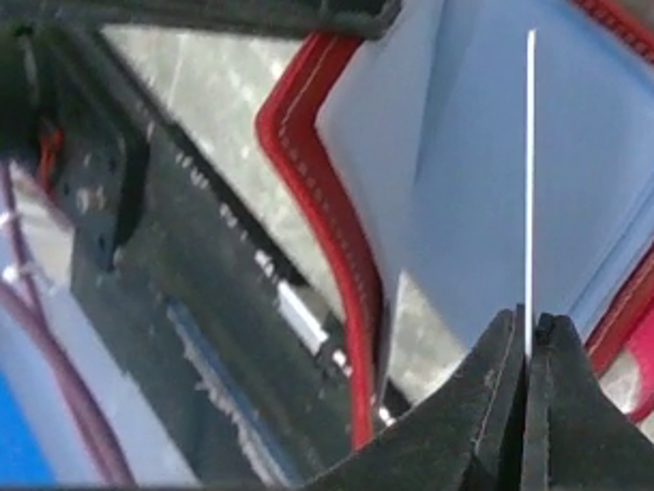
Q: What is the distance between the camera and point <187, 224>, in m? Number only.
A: 0.39
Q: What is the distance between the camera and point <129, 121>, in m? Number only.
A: 0.41
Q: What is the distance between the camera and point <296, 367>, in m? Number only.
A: 0.33
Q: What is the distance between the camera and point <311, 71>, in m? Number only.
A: 0.18
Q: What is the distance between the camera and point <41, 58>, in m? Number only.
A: 0.45
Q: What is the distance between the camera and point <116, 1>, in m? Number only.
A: 0.16
